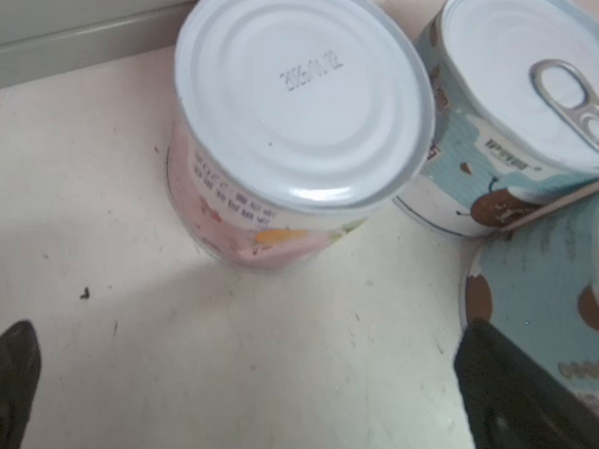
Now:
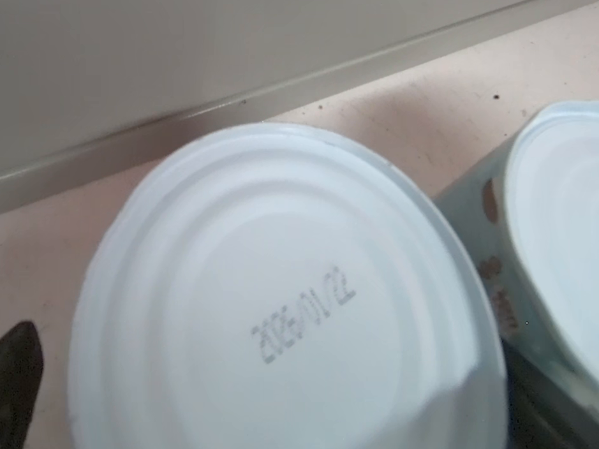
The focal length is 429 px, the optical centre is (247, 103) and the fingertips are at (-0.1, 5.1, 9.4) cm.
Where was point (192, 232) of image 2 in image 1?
[240, 25]
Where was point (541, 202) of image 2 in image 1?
[467, 34]
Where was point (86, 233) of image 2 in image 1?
[140, 86]
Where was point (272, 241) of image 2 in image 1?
[289, 33]
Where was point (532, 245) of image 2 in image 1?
[459, 56]
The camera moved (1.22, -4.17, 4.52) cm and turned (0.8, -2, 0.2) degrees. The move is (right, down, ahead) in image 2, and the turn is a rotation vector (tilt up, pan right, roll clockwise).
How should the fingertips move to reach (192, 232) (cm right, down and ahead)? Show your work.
In image 1: (240, 25)
Lens distortion: small
Corrected for the turn = (240, 25) rotated by (-0.8, 2, -0.2) degrees = (255, 31)
Shift in y = 31 - 232 = -201 px
Pixels from centre = 31 - 103 = -72 px
Depth = (focal length × move down - pixels from centre × move ahead) / shift = (429 × (-4.17) - (-72) × 4.52) / (-201) = (-1788.93 - (-325.44)) / (-201) = -1463.49 / (-201) = 7.3 cm
Right of the camera ≈ -0.9 cm
Down from the camera ≈ 2.0 cm
From the fingertips = (right, down, depth) - fingertips = (-0.9, 2.0, 7.3) - (-0.1, 5.1, 9.4) = (-0.8, -3.1, -2.1) cm
Would closing now pinch that exact spot? no
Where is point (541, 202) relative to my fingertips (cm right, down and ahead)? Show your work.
In image 1: (467, 34)
Lens distortion: small, but non-square pixels can throw off triangulation
Estimated depth ≈ 9.7 cm
Right of the camera = (x - centre x) × depth / focal length = (541 - 247) × 9.7 / 429 = 6.6 cm
Down from the camera = (y - centre y) × depth / focal length = (202 - 103) × 9.7 / 429 = 2.2 cm
From the fingertips = (right, down, depth) - fingertips = (6.6, 2.2, 9.7) - (-0.1, 5.1, 9.4) = (6.7, -2.9, 0.3) cm
Would closing now pinch that exact spot? no
